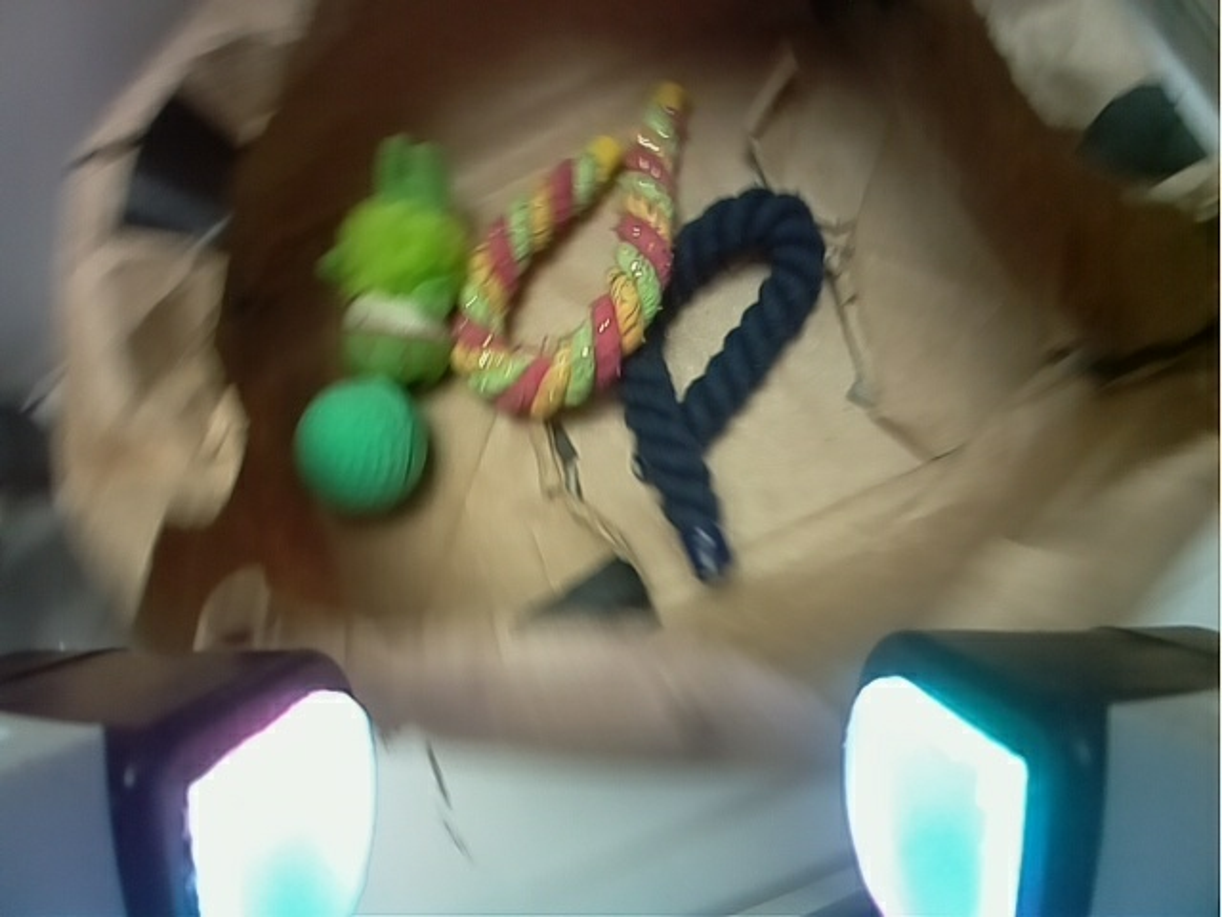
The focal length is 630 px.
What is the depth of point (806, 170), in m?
0.205
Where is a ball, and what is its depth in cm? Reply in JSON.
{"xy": [363, 444], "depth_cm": 18.8}
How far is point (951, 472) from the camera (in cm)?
18.7
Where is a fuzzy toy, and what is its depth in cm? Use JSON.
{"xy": [394, 258], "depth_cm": 19.0}
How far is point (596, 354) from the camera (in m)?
0.192
